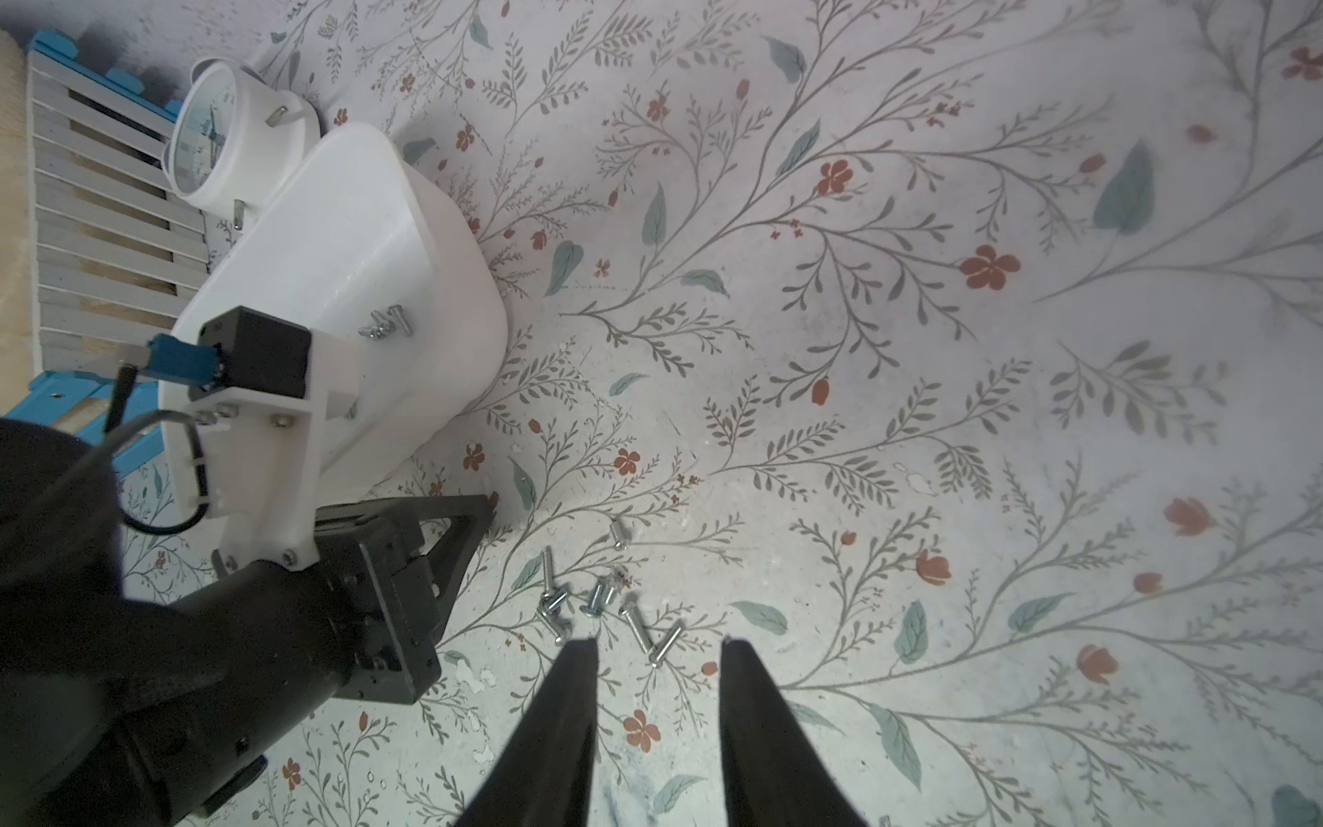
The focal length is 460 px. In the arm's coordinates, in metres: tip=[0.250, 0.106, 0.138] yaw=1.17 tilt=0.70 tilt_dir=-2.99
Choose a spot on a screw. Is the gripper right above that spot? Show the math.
Screw: pixel (672, 635)
Where the gripper would land: (772, 558)
Offset right in the image ≈ -0.047 m
Offset up in the image ≈ -0.036 m
Image right, in the arm's axes = (cos(yaw), sin(yaw)) = (cos(1.17), sin(1.17)) = (0.390, 0.921)
Image up, in the arm's axes = (-sin(yaw), cos(yaw)) = (-0.921, 0.390)
Move = offset right * image right + offset up * image up = -0.047 * (0.390, 0.921) + (-0.036) * (-0.921, 0.390) = (0.015, -0.057) m
Target = tip + move = (0.250, 0.106) + (0.015, -0.057) = (0.265, 0.049) m
Distance to move = sqrt(0.015^2 + (-0.057)^2) = 0.059 m
Lined up (within 0.02 m)? 0.059 >= 0.02, so no
